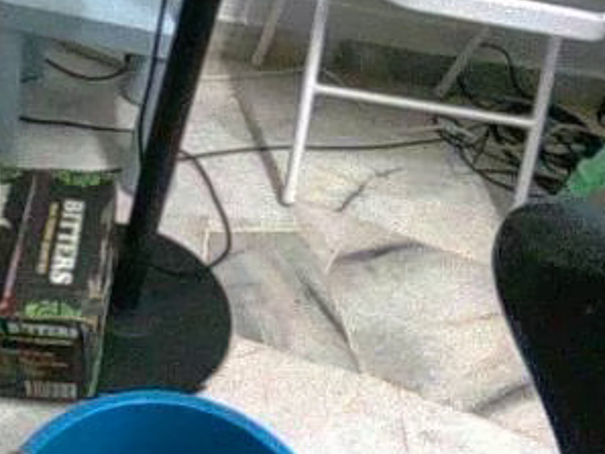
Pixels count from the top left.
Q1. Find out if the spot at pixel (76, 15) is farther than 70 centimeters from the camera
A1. yes

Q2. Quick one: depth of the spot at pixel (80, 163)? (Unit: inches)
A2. The camera is 47.8 inches from the spot at pixel (80, 163).

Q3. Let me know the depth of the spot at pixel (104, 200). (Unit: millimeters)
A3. 951 millimeters, roughly.

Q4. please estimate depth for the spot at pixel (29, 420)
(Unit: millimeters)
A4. It's roughly 902 millimeters from the lens.

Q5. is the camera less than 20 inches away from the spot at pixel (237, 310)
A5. no

